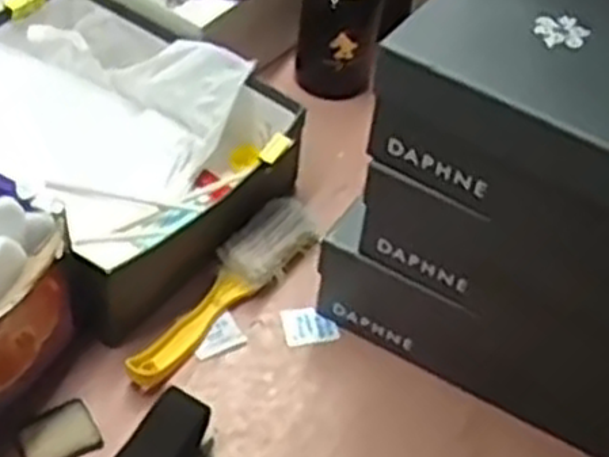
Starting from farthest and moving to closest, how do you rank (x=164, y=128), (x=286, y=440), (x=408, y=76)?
(x=164, y=128) → (x=286, y=440) → (x=408, y=76)

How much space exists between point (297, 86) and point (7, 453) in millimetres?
485

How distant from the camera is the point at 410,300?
76.5 centimetres

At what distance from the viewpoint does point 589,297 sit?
66.5cm

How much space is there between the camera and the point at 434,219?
2.271ft

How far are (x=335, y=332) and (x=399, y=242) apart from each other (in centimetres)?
13.0

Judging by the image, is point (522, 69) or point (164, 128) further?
point (164, 128)

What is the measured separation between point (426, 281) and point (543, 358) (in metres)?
0.101

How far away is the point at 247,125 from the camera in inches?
35.78

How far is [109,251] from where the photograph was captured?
33.11 inches

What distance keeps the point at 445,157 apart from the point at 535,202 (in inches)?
2.50

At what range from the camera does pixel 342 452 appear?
750mm

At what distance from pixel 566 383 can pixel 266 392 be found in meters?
0.226

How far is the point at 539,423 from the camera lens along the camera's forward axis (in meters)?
0.784

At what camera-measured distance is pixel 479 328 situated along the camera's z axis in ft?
2.451

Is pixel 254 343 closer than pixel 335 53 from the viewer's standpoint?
Yes

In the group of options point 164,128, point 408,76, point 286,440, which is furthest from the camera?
point 164,128

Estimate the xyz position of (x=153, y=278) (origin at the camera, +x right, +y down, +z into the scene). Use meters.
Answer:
(-0.125, 0.042, 0.814)

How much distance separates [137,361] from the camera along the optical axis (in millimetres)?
759

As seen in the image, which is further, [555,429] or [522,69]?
[555,429]

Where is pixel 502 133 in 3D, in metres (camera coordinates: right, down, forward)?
(0.117, -0.056, 0.606)

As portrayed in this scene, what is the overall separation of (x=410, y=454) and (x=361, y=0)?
423 mm

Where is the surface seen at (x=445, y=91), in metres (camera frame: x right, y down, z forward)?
(0.085, -0.083, 0.614)
